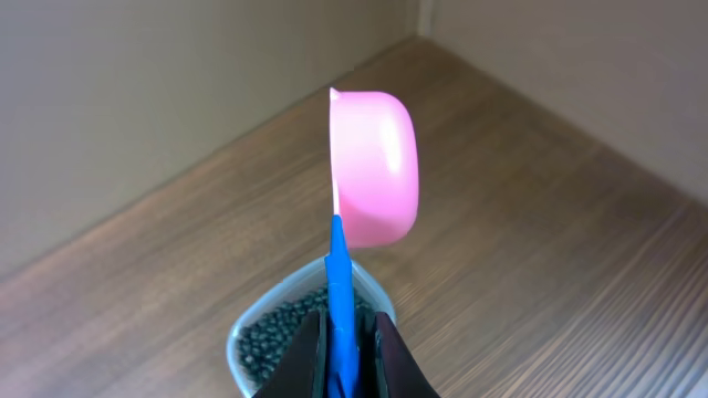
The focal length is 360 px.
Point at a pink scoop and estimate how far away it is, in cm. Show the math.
Position in the image: (372, 137)
Edge pixels: (332, 168), (416, 164)
Apparent size = √((416 − 332)² + (168 − 164)²) = 84 px
True size ≈ 3.1 cm
Depth = focal length × true size ÷ apparent size = 360 × 3.1 ÷ 84 = 13.3 cm
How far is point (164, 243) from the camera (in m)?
0.502
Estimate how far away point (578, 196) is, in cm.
48.0
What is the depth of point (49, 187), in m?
0.454
